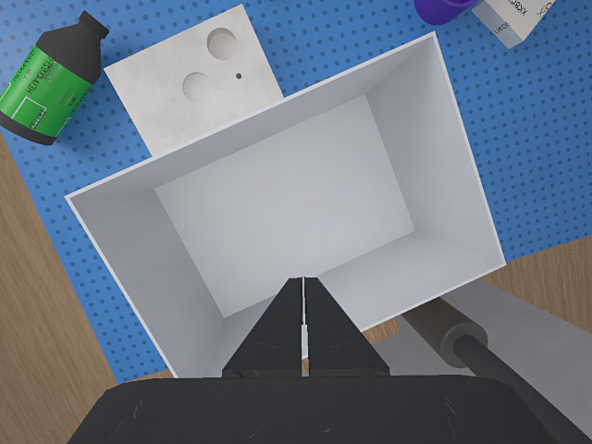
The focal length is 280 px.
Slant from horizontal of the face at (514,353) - 90°
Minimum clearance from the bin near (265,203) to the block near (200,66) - 9 mm
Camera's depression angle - 79°
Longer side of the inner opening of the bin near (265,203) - 351 mm
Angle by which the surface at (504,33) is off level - 90°
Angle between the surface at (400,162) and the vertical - 0°
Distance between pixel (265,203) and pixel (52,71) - 304 mm
